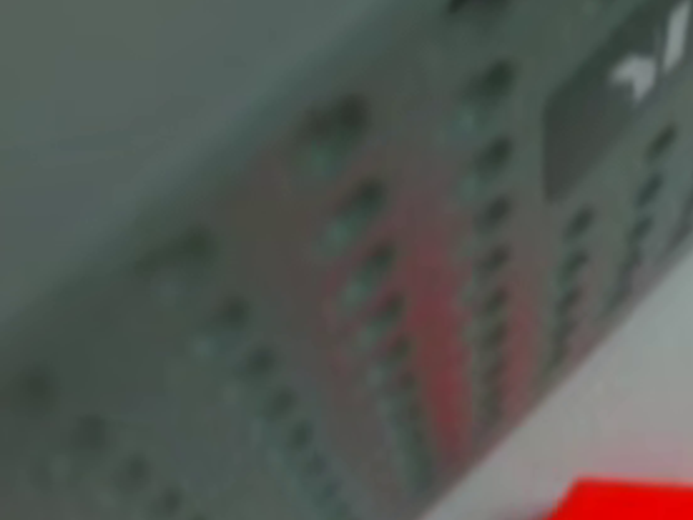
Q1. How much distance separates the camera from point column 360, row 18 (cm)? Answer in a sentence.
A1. In camera coordinates, point column 360, row 18 has a depth of 7.0 cm.

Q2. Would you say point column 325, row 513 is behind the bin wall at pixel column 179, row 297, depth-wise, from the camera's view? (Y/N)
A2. Y

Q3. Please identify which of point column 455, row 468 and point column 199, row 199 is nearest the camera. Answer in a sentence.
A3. Depth-wise, of point column 455, row 468 and point column 199, row 199, the nearer is point column 199, row 199.

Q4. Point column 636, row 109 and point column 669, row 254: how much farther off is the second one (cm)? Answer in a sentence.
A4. Along the optical axis, point column 669, row 254 lies beyond point column 636, row 109 by 6.3 cm.

